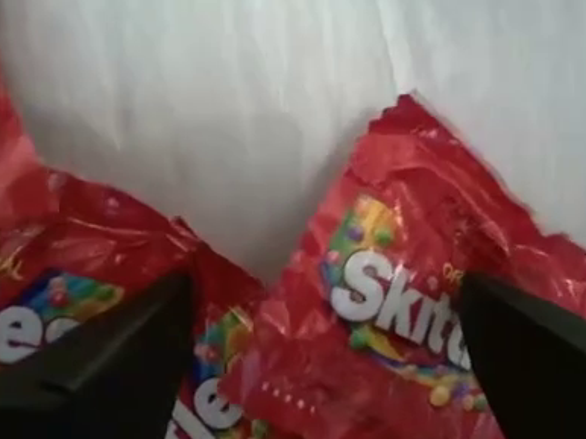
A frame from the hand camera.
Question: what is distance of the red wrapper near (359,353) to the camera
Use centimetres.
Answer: Its depth is about 10.0 centimetres.

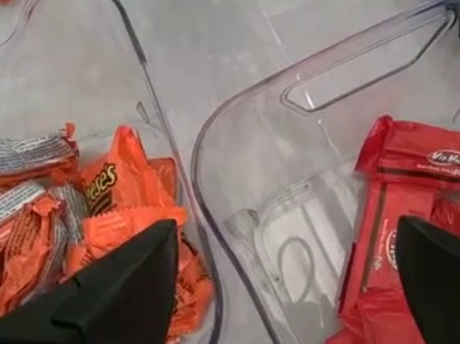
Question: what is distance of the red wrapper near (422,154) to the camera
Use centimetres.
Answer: Its depth is about 22.6 centimetres.

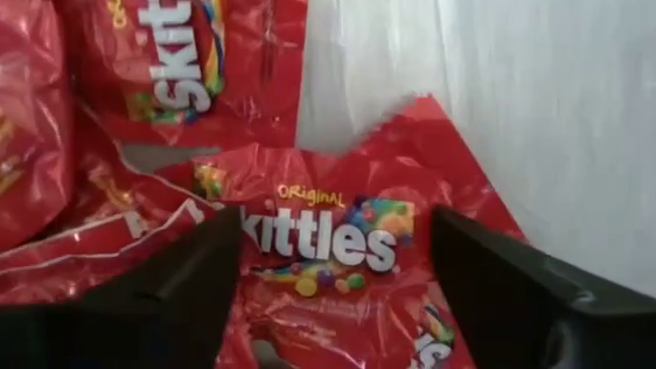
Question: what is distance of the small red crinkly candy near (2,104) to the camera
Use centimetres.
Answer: Its depth is about 9.2 centimetres.

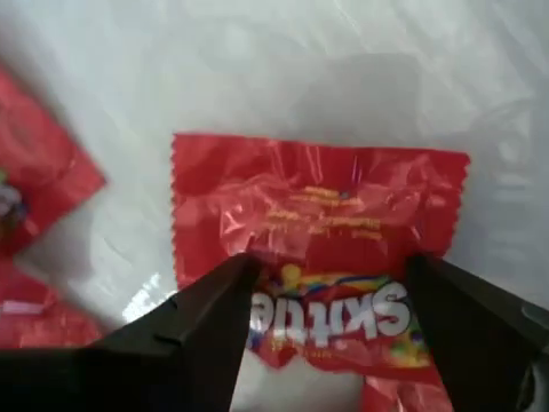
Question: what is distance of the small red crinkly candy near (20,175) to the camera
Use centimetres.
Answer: Its depth is about 11.7 centimetres.

